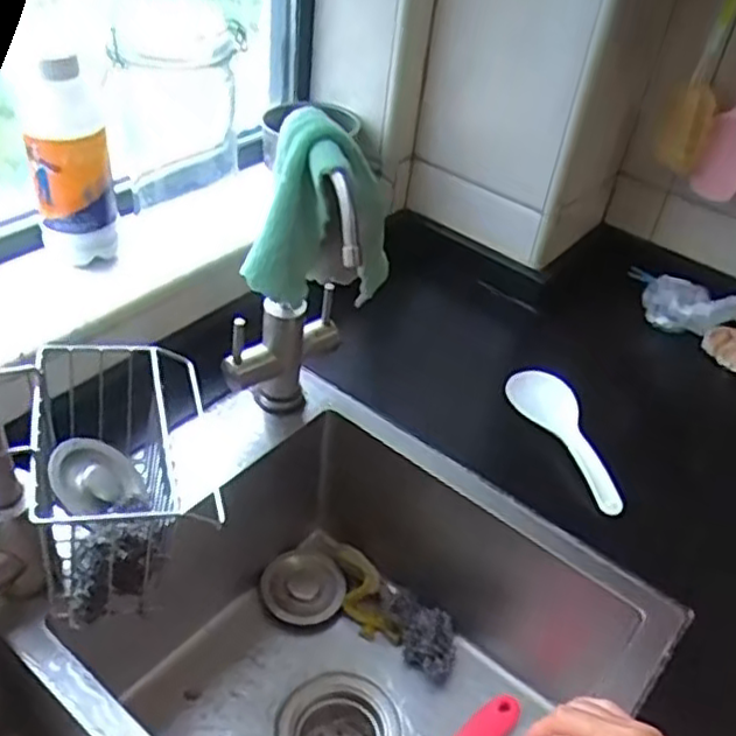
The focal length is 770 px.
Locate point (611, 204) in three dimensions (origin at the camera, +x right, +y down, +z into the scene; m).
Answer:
(0.287, -0.192, 0.910)

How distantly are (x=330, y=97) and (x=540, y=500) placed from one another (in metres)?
0.541

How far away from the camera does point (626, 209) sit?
90.9cm

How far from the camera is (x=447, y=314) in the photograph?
0.946 m

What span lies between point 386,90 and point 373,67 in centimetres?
2.9

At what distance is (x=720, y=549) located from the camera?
81.0 cm

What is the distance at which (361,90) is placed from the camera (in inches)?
35.14

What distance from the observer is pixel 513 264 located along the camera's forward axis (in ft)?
2.825

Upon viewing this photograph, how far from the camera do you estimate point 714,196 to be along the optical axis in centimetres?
83.1

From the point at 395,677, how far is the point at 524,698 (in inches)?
4.66

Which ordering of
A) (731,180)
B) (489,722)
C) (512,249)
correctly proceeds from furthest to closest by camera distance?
(512,249)
(731,180)
(489,722)

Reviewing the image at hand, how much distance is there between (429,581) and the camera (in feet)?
2.613

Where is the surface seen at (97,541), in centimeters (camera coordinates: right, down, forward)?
(-17.2, 11.0, 48.2)

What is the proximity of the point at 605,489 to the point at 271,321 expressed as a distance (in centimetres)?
31.7

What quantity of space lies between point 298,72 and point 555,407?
50.3cm

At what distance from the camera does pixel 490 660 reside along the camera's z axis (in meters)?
0.723

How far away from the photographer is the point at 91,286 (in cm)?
70.5

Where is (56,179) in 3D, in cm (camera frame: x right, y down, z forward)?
(-26.1, -15.8, 63.9)

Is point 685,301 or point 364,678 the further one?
point 685,301

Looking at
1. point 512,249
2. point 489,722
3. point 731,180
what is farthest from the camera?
point 512,249

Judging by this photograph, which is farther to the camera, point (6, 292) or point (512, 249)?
point (512, 249)

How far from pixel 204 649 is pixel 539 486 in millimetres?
402
